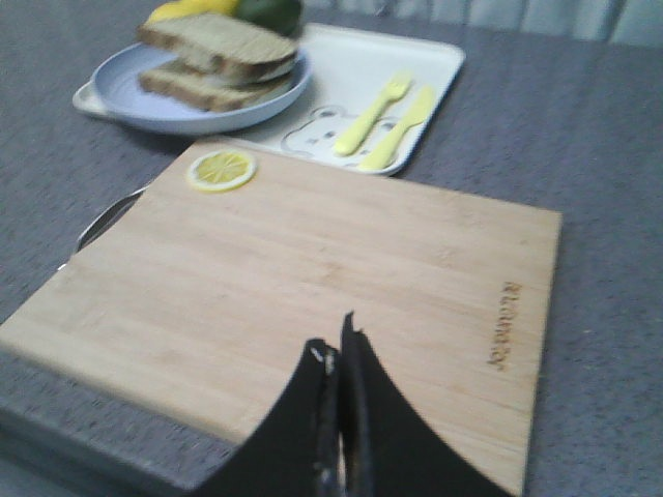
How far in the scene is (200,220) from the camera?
0.405 metres

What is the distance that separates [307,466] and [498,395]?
248 mm

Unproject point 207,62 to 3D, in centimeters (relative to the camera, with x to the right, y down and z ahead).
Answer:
(-11.6, -16.8, 49.4)

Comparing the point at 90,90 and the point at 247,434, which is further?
the point at 90,90

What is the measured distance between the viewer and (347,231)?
390 mm

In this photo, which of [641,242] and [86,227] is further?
[86,227]

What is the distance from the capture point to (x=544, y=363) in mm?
317

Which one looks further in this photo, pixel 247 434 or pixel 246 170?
pixel 246 170

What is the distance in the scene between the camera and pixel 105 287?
35.6cm

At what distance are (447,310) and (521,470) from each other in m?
0.104

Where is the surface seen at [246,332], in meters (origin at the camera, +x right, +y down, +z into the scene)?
(-0.053, 0.062, 0.326)

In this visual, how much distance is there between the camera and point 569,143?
49.3cm

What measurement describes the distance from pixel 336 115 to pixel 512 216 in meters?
0.229

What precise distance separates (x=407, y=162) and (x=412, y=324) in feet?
0.657

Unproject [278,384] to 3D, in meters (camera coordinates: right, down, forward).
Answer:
(-0.029, 0.087, 0.300)

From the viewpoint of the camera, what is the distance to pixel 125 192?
45.7 centimetres

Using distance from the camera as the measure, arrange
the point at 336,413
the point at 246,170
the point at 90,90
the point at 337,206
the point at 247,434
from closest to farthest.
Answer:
1. the point at 336,413
2. the point at 247,434
3. the point at 337,206
4. the point at 246,170
5. the point at 90,90

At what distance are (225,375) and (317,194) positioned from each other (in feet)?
0.574

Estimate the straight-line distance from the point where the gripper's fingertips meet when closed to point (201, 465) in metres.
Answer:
0.194

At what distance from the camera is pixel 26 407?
0.309 m

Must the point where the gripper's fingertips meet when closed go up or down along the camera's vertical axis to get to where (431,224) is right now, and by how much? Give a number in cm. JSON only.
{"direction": "up", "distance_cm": 4.1}

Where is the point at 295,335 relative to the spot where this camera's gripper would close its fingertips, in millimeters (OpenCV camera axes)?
(-24, 31, 206)

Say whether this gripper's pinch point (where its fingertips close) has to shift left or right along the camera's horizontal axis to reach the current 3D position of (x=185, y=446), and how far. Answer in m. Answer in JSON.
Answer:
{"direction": "left", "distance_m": 0.081}

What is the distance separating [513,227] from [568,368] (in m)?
0.112

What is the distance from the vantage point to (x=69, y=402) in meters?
0.311

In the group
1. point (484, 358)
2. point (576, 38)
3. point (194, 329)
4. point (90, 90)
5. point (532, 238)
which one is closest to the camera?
point (484, 358)

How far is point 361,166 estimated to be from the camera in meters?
0.461
